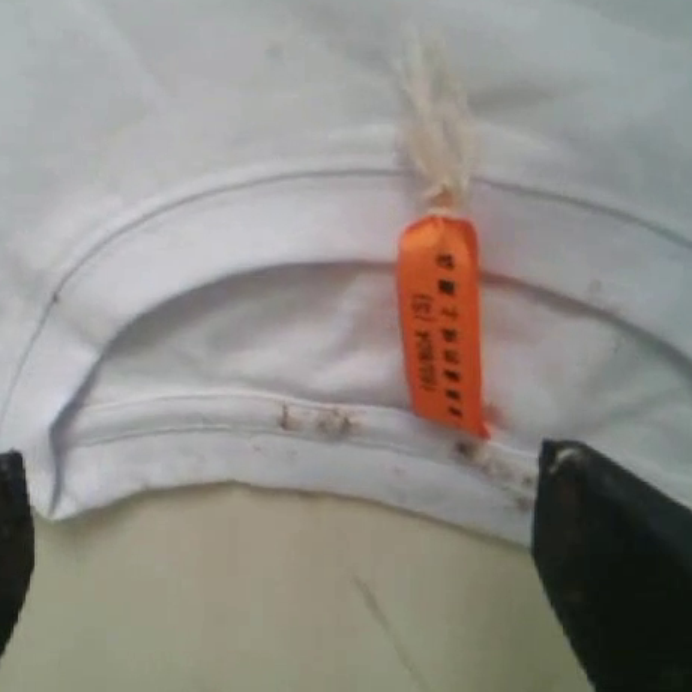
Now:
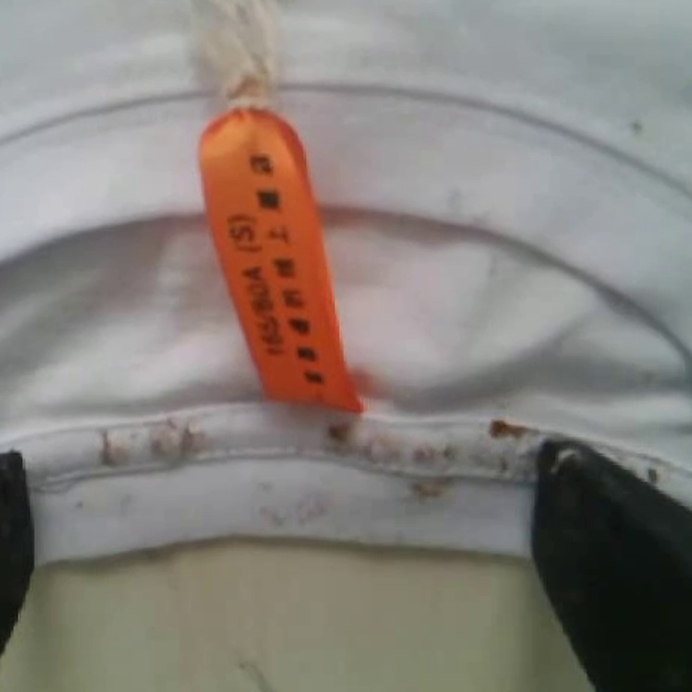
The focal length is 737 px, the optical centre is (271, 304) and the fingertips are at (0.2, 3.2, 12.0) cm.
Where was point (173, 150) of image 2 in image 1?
[371, 212]
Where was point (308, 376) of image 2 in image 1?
[451, 409]
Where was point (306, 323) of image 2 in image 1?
[457, 374]
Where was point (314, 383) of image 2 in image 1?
[454, 415]
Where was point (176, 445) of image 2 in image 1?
[337, 427]
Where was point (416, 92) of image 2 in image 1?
[577, 200]
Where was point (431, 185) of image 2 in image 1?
[576, 272]
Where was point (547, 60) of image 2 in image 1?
[690, 192]
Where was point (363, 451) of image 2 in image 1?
[483, 467]
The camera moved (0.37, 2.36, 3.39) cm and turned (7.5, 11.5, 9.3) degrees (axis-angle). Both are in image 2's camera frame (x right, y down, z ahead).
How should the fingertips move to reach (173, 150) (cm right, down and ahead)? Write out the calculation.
Match in image 1: (371, 212)
Lens distortion: small
Without the rotation = (371, 212) rotated by (-7.5, -11.5, -9.3) degrees = (214, 306)
Shift in y = 306 - 150 = 156 px
Pixels from centre = 306 - 304 = 2 px
Depth = (focal length * move down - pixels from centre * move ahead) / shift = (737 * 2.36 - 2 * 3.39) / 156 = (1739.32 - 6.78) / 156 = 1732.54 / 156 = 11.1 cm
Right of the camera = (x - centre x) * depth / focal length = (173 - 271) * 11.1 / 737 = -1.5 cm
Down from the camera = (y - centre y) * depth / focal length = (150 - 304) * 11.1 / 737 = -2.3 cm
Offset = (right, down, depth) - fingertips = (-1.5, -2.3, 11.1) - (0.2, 3.2, 12.0) = (-1.7, -5.5, -0.9) cm
Would the fingertips close on that exact spot? no
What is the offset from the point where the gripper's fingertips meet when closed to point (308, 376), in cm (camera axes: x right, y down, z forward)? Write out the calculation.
Match in image 1: (451, 409)
Lens distortion: small
Without the rotation = (451, 409) rotated by (-7.5, -11.5, -9.3) degrees = (325, 486)
Shift in y = 486 - 376 = 110 px
Pixels from centre = 486 - 304 = 182 px
Depth = (focal length * move down - pixels from centre * move ahead) / shift = (737 * 2.36 - 182 * 3.39) / 110 = (1739.32 - 616.98) / 110 = 1122.34 / 110 = 10.2 cm
Right of the camera = (x - centre x) * depth / focal length = (308 - 271) * 10.2 / 737 = 0.5 cm
Down from the camera = (y - centre y) * depth / focal length = (376 - 304) * 10.2 / 737 = 1.0 cm
Offset = (right, down, depth) - fingertips = (0.5, 1.0, 10.2) - (0.2, 3.2, 12.0) = (0.3, -2.2, -1.8) cm
Would the fingertips close on that exact spot? no
